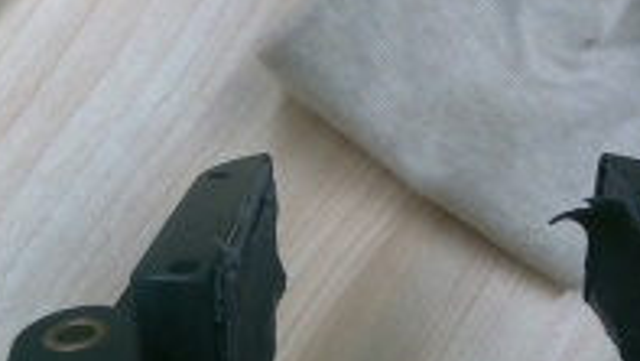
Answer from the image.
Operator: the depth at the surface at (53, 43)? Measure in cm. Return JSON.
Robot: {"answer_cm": 17.0}
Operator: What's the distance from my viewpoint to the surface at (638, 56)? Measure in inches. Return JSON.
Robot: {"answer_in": 6.5}
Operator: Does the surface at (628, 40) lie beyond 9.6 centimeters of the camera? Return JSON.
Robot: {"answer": true}
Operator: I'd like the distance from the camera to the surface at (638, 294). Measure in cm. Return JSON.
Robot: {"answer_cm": 8.7}
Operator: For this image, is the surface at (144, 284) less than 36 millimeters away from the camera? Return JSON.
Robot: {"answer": false}
